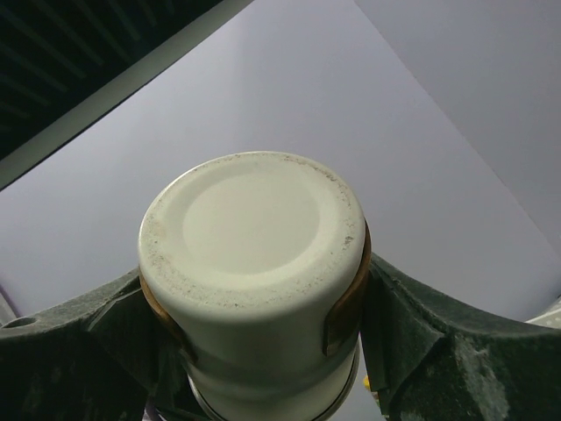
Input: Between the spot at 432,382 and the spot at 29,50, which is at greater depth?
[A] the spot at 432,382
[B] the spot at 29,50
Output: [B]
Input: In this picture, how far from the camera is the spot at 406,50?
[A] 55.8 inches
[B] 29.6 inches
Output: [B]
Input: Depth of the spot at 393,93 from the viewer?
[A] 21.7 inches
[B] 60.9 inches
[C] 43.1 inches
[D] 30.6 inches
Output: [D]
